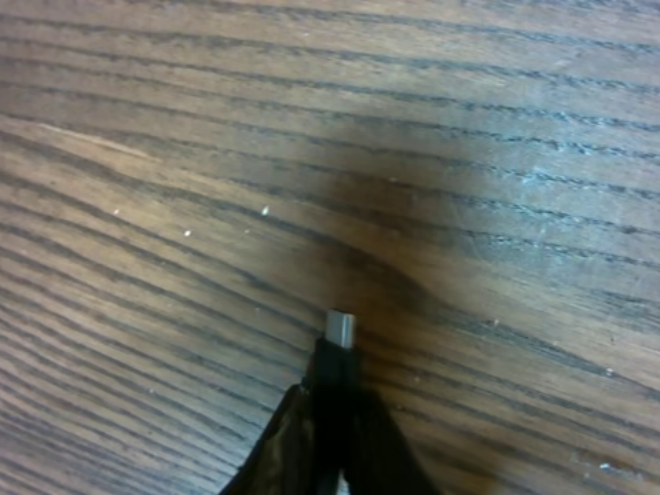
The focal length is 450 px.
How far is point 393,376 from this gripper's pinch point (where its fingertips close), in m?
0.013

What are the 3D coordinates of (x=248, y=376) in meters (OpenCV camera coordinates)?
(-0.019, 0.029, 0.103)

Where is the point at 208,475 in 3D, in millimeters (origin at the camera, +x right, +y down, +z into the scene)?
(-29, 54, 106)

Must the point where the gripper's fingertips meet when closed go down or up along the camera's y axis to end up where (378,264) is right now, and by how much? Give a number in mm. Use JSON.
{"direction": "up", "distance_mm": 31}

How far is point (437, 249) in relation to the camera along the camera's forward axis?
0.093 meters

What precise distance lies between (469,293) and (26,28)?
0.122 metres

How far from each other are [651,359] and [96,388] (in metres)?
0.124

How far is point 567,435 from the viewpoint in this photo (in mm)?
90

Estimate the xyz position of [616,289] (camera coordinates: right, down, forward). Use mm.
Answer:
(57, 8, 86)

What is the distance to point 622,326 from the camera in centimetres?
8.7

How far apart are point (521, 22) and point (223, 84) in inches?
2.53

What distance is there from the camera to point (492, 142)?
90mm

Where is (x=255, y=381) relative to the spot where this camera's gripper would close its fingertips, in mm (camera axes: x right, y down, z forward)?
(-20, -4, 8)

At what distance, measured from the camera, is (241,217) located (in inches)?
3.98

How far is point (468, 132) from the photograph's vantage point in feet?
0.297

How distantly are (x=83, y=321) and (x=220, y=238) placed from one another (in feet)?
0.136

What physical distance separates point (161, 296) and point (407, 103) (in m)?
0.071

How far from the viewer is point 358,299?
0.097 metres

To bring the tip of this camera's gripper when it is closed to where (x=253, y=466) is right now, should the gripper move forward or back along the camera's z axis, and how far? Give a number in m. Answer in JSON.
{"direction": "back", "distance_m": 0.033}

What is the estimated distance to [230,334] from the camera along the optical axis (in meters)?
0.103

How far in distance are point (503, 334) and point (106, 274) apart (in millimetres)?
92

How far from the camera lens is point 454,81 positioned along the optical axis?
0.091 meters
